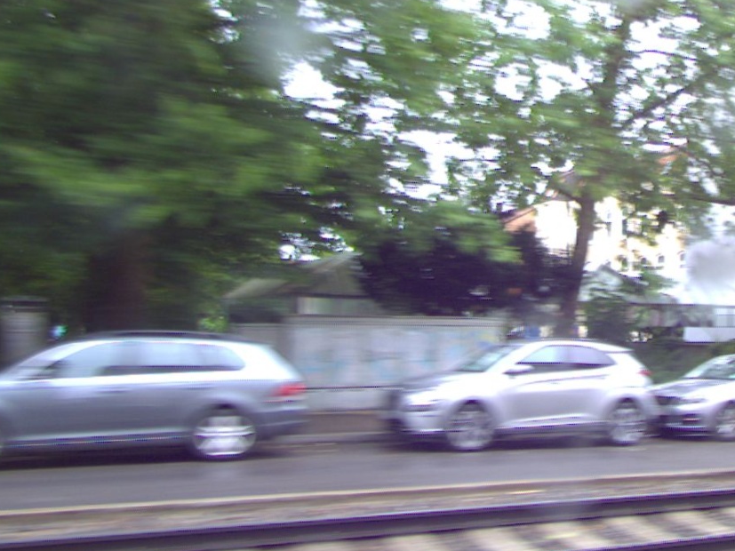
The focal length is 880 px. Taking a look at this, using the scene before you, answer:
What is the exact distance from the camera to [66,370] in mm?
10340

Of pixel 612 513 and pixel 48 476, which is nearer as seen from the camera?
pixel 612 513

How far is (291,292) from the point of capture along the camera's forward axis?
23.2 meters

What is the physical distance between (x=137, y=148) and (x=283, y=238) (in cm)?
293

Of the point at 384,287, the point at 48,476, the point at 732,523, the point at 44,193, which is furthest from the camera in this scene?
the point at 384,287

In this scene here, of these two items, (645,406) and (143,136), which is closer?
(143,136)

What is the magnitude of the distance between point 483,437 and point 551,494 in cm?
572

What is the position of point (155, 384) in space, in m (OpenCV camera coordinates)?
(-2.35, 1.22, 10.63)

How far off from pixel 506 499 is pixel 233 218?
665 cm

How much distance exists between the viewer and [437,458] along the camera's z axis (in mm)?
11594

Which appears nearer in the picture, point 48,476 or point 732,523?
point 732,523

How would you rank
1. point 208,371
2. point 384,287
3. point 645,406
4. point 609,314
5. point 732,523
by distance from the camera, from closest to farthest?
point 732,523 < point 208,371 < point 645,406 < point 384,287 < point 609,314

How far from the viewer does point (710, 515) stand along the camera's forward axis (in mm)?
7249

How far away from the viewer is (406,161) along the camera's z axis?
42.9 ft

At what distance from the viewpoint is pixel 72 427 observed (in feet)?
33.8

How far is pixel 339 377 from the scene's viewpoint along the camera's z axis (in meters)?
15.6

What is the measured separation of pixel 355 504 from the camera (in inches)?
282

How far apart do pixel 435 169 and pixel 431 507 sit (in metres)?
8.80

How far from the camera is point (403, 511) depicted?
664 cm

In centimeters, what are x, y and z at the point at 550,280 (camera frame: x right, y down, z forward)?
(441, 8, 2093)

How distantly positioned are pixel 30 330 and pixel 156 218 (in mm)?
2940

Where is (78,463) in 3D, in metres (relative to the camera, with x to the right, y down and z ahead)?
(-3.09, 2.00, 10.29)

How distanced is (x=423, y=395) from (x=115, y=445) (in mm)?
3905
